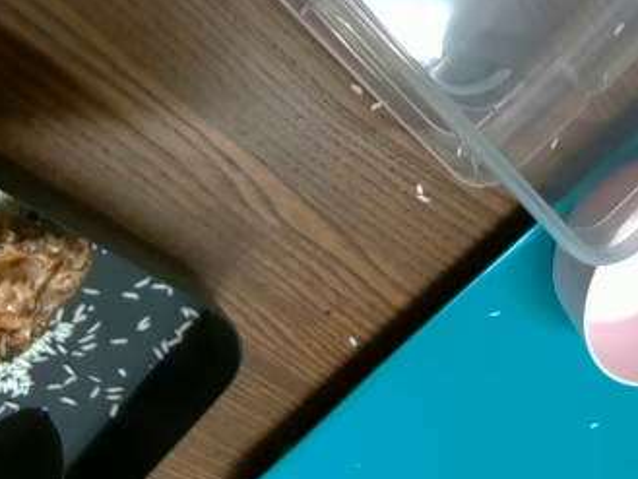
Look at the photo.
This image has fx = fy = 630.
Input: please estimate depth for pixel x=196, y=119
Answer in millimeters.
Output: 244 mm
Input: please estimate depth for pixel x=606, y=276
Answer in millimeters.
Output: 323 mm
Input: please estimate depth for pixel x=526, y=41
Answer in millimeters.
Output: 264 mm
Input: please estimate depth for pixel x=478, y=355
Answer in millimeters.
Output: 334 mm
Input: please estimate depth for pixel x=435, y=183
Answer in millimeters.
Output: 284 mm
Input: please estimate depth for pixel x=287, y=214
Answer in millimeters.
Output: 271 mm
